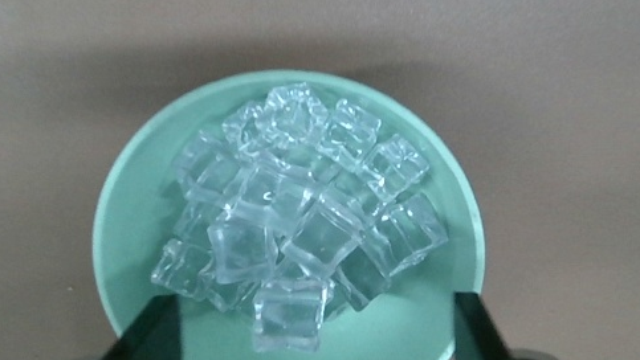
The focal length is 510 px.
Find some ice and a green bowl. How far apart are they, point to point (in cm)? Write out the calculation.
Ice: at (286, 305), depth ≈ 19.7 cm
Green bowl: at (383, 351), depth ≈ 18.9 cm
Gap in the image plane ≈ 4.0 cm
Depth gap = 19.7 - 18.9 = 0.8 cm
Straight-line distance = √(gap in the image plane² + depth gap²) = √(4.0² + 0.8²) = 4.1 cm
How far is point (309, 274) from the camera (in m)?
0.197
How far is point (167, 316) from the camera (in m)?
0.140
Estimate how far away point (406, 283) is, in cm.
19.3
